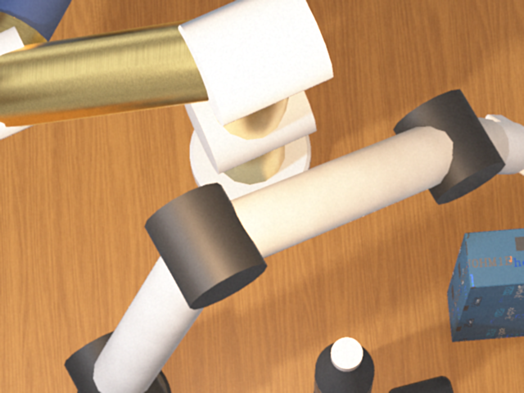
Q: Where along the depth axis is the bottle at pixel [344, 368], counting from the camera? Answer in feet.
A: 7.6 feet
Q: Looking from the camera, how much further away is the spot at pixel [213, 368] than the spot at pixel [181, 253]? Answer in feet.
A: 1.7 feet
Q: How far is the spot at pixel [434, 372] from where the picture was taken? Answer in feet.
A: 8.4 feet
